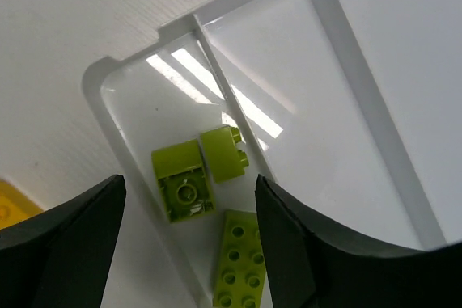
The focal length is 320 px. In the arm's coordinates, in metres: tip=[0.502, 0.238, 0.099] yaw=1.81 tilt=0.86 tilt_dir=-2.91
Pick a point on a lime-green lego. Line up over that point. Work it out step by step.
Lime-green lego: at (241, 270)
Where the gripper would land: (192, 171)
Offset right in the image ~ 0.033 m
Offset up in the image ~ -0.066 m
Image right, in the arm's axes = (cos(yaw), sin(yaw)) = (cos(1.81), sin(1.81)) = (-0.237, 0.972)
Image up, in the arm's axes = (-sin(yaw), cos(yaw)) = (-0.972, -0.237)
Move = offset right * image right + offset up * image up = 0.033 * (-0.237, 0.972) + (-0.066) * (-0.972, -0.237) = (0.056, 0.048) m
New position = tip + move = (0.502, 0.238) + (0.056, 0.048) = (0.558, 0.286) m
Distance to move = sqrt(0.056**2 + 0.048**2) = 0.074 m
Lined up before the move (within 0.02 m)? 0.074 >= 0.02, so no
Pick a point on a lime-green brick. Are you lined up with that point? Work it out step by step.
Lime-green brick: at (227, 161)
Where the gripper would land: (192, 171)
Offset right in the image ~ 0.022 m
Offset up in the image ~ 0.008 m
Image right, in the arm's axes = (cos(yaw), sin(yaw)) = (cos(1.81), sin(1.81)) = (-0.237, 0.972)
Image up, in the arm's axes = (-sin(yaw), cos(yaw)) = (-0.972, -0.237)
Move = offset right * image right + offset up * image up = 0.022 * (-0.237, 0.972) + 0.008 * (-0.972, -0.237) = (-0.013, 0.019) m
New position = tip + move = (0.502, 0.238) + (-0.013, 0.019) = (0.489, 0.257) m
Distance to move = sqrt((-0.013)**2 + 0.019**2) = 0.023 m
Lined up (within 0.02 m)? 0.023 >= 0.02, so no
